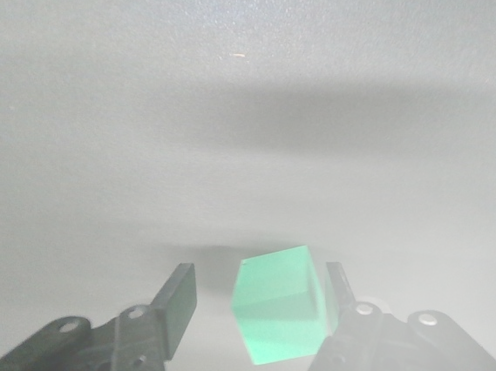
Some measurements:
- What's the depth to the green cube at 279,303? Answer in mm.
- 140 millimetres
